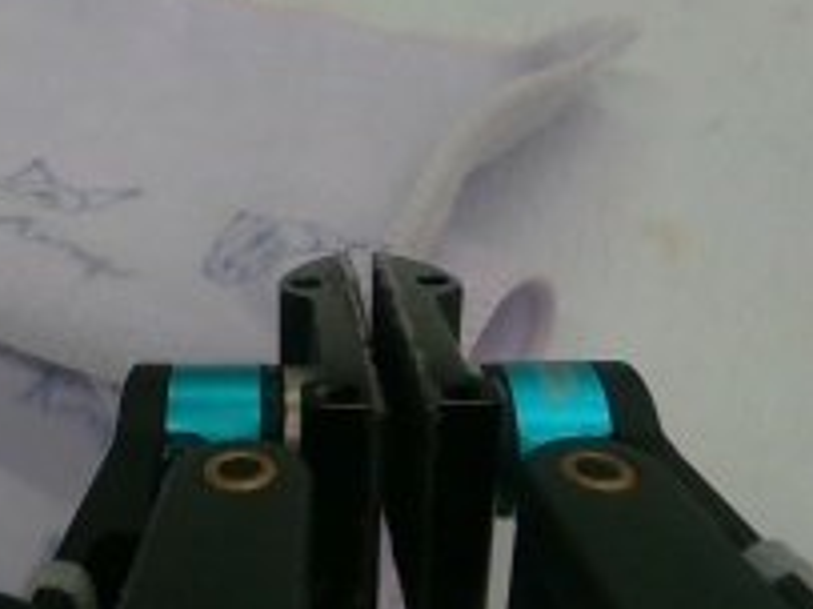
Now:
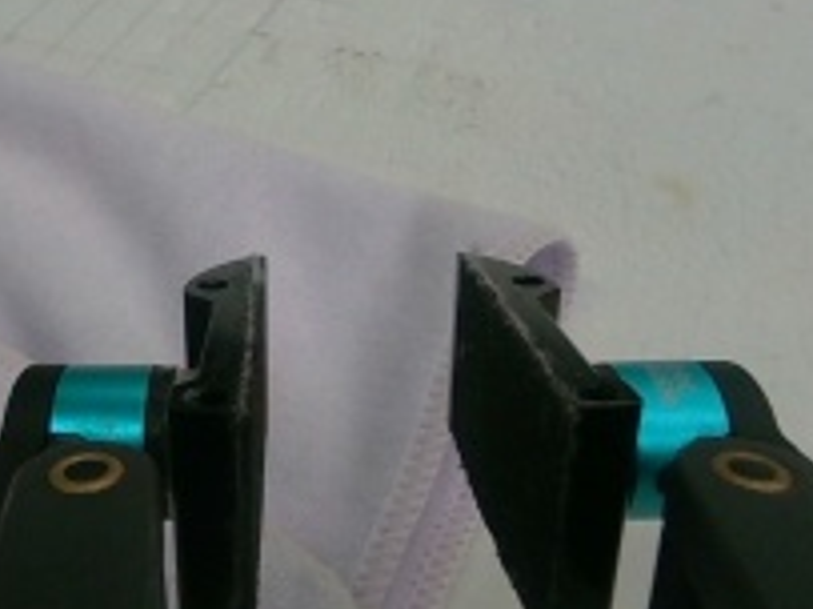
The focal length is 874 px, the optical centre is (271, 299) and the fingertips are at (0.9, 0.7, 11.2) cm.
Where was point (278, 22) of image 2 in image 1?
[245, 23]
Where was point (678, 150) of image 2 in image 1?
[672, 187]
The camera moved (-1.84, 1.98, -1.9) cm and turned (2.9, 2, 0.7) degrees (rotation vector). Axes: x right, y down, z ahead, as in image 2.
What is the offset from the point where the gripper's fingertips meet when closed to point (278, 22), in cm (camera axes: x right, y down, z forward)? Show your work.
In image 1: (245, 23)
Lens distortion: small
With the camera's turn undone = (245, 23) rotated by (-2.9, -2, -0.7) degrees = (212, 71)
Disparity in x = 212 - 278 = -66 px
Pixels from centre = 212 - 271 = -59 px
Depth = (focal length * move right - pixels from centre * move ahead) / disparity = (874 * (-1.84) - (-59) * (-1.9)) / (-66) = (-1608.16 - 112.1) / (-66) = -1720.26 / (-66) = 26.1 cm
Right of the camera = (x - centre x) * depth / focal length = (278 - 271) * 26.1 / 874 = 0.2 cm
Down from the camera = (y - centre y) * depth / focal length = (22 - 299) * 26.1 / 874 = -8.3 cm
Offset = (right, down, depth) - fingertips = (0.2, -8.3, 26.1) - (0.9, 0.7, 11.2) = (-0.7, -9.0, 14.9) cm
Between the fingers? no
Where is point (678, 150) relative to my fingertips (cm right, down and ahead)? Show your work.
In image 1: (672, 187)
Lens distortion: small
With the camera's turn undone = (672, 187) rotated by (-2.9, -2, -0.7) degrees = (633, 228)
Disparity in y = 228 - 150 = 78 px
Pixels from centre = 228 - 299 = -71 px
Depth = (focal length * move down - pixels from centre * move ahead) / disparity = (874 * 1.98 - (-71) * (-1.9)) / 78 = (1730.52 - 134.9) / 78 = 1595.62 / 78 = 20.5 cm
Right of the camera = (x - centre x) * depth / focal length = (678 - 271) * 20.5 / 874 = 9.5 cm
Down from the camera = (y - centre y) * depth / focal length = (150 - 299) * 20.5 / 874 = -3.5 cm
Offset = (right, down, depth) - fingertips = (9.5, -3.5, 20.5) - (0.9, 0.7, 11.2) = (8.6, -4.2, 9.3) cm
Between the fingers? no
